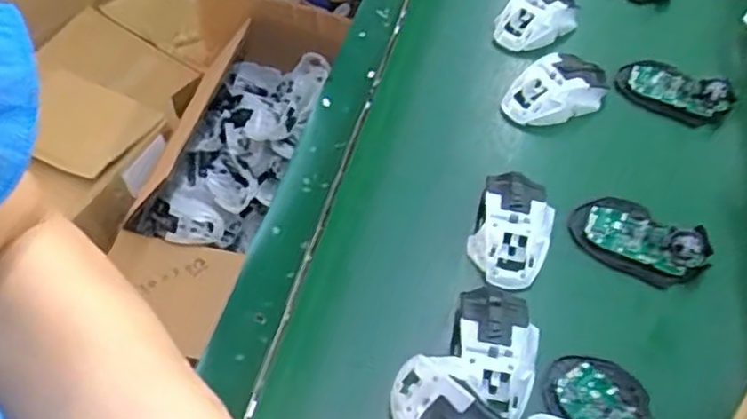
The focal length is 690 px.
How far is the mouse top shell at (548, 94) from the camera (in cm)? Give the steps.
Endpoints: (500, 108), (605, 72)
Actual size ≈ 11.2 cm
Apparent size = sqrt((605 - 500)^2 + (108 - 72)^2) = 111 px
Distance from the camera = focal length * actual size / apparent size = 690 * 11.2 / 111 = 69.6 cm
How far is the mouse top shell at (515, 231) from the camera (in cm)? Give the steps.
Endpoints: (528, 177), (494, 286)
Actual size ≈ 9.8 cm
Apparent size = sqrt((528 - 494)^2 + (286 - 177)^2) = 114 px
Distance from the camera = focal length * actual size / apparent size = 690 * 9.8 / 114 = 59.3 cm
